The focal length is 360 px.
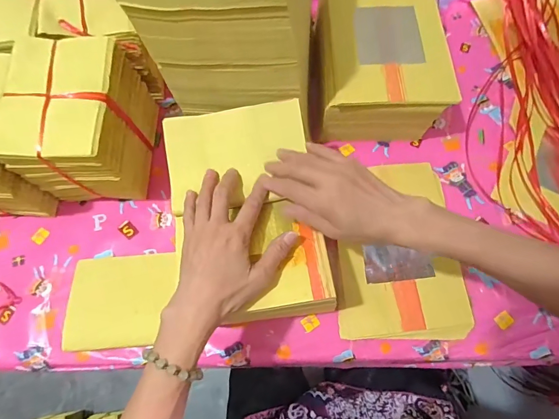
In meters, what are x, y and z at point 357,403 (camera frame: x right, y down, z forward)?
(0.127, 0.316, 0.571)

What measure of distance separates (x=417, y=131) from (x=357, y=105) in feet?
0.39

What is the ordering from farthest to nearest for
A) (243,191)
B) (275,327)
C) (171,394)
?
(275,327), (243,191), (171,394)

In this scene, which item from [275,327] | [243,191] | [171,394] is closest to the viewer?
[171,394]

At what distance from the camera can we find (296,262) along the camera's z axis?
0.38m

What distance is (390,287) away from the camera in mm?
454

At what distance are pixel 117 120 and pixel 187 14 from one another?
15.9cm

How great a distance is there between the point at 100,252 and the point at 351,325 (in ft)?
1.15

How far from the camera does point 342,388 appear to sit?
0.59 meters

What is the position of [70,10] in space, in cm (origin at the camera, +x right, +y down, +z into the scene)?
(-26.4, -25.3, 46.9)

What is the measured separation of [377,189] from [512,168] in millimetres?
309

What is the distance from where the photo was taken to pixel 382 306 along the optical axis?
0.44 m

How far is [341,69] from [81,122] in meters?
0.33

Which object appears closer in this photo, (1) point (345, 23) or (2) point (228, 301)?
(2) point (228, 301)

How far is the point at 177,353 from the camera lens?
1.010ft

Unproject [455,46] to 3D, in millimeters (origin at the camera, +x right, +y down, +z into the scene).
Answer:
(306, -282, 603)

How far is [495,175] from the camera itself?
0.51 metres

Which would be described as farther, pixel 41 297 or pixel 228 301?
pixel 41 297

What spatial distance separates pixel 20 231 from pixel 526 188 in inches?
28.13

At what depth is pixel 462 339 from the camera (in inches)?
17.10

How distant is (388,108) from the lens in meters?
0.47

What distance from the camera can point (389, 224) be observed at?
333 millimetres
